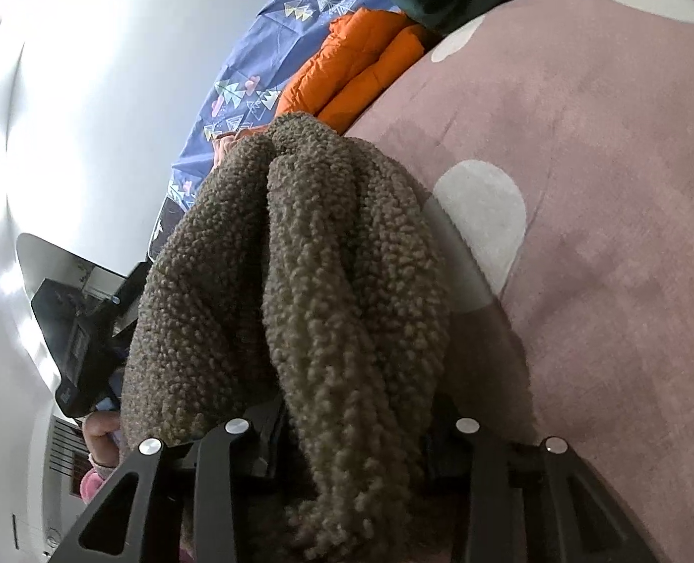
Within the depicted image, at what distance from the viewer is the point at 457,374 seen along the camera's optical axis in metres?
0.107

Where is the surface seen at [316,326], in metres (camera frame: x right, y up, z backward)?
(-0.008, -0.012, -0.082)

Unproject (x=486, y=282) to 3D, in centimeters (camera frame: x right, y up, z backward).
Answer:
(5.4, 0.0, -10.9)

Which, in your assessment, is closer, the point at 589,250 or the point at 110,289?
the point at 589,250

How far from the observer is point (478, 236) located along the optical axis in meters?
0.119

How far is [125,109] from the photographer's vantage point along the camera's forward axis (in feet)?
3.438

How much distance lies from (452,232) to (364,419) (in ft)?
0.312

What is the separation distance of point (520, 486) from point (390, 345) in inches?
2.28

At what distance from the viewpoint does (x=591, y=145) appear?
0.260ft

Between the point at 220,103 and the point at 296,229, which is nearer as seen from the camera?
the point at 296,229

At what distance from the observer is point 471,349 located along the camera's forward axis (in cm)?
10.6

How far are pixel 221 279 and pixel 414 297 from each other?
7.6 centimetres

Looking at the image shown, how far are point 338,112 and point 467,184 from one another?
233mm

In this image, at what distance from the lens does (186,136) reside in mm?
1203

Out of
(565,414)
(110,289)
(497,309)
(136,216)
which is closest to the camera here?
(565,414)

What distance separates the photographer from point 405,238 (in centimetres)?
10.7

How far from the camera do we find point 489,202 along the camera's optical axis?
0.118 meters

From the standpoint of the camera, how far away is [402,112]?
0.701 ft

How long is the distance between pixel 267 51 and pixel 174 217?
0.923 meters

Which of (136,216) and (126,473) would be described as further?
(136,216)

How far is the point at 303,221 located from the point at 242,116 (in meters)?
1.160

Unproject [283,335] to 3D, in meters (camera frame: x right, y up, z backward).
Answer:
(-0.018, -0.015, -0.085)

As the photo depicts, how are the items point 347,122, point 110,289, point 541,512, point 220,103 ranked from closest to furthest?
point 541,512 → point 347,122 → point 220,103 → point 110,289
